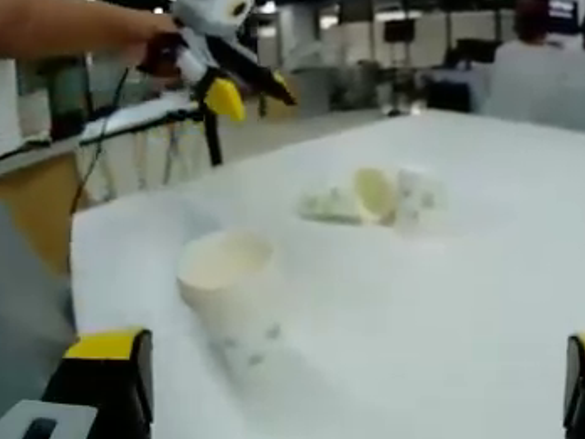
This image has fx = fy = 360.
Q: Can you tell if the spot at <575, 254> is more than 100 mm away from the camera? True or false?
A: True.
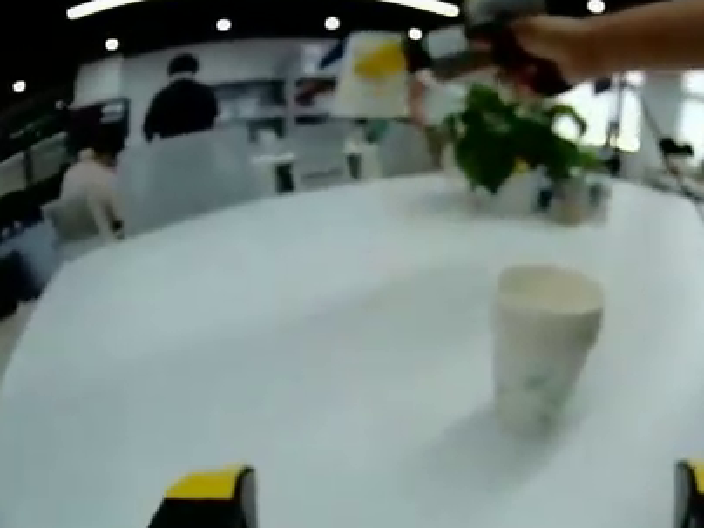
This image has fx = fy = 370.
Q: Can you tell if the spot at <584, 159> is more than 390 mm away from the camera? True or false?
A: True.
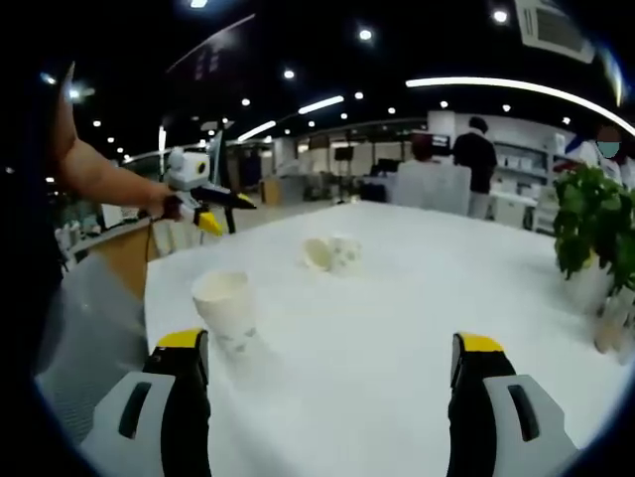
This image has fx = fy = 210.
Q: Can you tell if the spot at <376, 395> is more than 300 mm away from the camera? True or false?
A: False.
